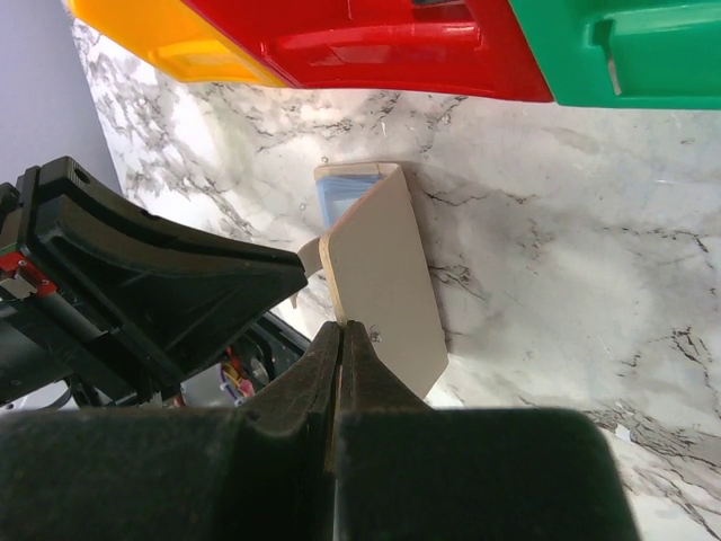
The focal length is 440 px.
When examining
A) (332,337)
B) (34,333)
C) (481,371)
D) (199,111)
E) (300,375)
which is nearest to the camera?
(300,375)

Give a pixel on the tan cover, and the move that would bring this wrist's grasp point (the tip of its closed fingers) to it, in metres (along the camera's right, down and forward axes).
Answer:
[383, 265], offset (0.014, -0.023, 0.023)

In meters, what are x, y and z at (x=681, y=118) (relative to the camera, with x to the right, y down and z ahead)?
(0.090, -0.044, 0.124)

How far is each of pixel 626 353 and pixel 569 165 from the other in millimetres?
73

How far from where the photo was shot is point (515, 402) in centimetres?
21.3

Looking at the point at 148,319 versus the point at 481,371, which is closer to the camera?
the point at 148,319

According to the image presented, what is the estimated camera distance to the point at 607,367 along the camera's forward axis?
0.17 metres

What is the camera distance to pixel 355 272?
0.501 feet

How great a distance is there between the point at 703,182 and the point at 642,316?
0.162 ft

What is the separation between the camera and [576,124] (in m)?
0.14

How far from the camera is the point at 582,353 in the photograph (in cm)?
17.6

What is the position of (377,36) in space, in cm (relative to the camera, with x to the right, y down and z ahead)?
(0.4, -7.2, 13.4)

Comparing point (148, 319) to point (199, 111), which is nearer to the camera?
point (148, 319)

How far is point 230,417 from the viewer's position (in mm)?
34

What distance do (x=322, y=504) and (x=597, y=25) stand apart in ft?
0.33

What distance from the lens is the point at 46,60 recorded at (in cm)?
52.3

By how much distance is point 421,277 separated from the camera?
20.9cm

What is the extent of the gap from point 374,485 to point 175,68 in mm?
282
